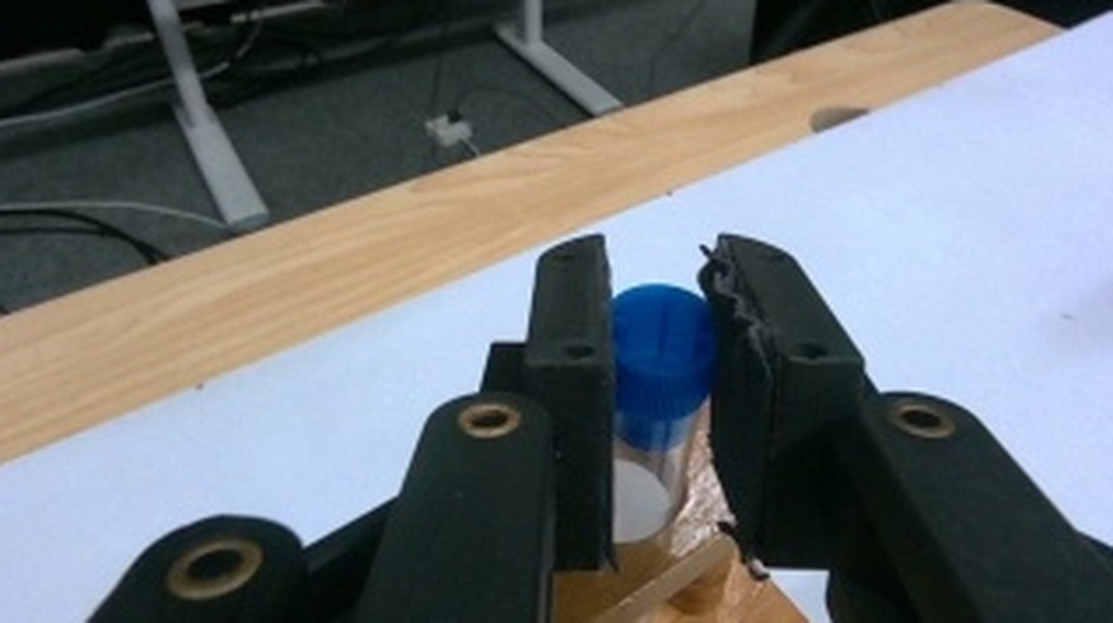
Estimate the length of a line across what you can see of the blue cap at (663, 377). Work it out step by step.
True size: about 2.0 cm
Edge pixels: (663, 285), (663, 449)
Size in pixels = 449 - 285 = 164 px
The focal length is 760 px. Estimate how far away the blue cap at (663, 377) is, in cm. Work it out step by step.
Distance = focal length * true size / size in pixels = 760 * 2.0 / 164 = 9.3 cm
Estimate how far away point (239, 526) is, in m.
0.060
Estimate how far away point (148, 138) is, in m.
1.468
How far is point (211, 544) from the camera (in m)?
0.059
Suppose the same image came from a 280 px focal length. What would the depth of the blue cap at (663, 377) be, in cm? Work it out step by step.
Distance = focal length * true size / size in pixels = 280 * 2.0 / 164 = 3.4 cm
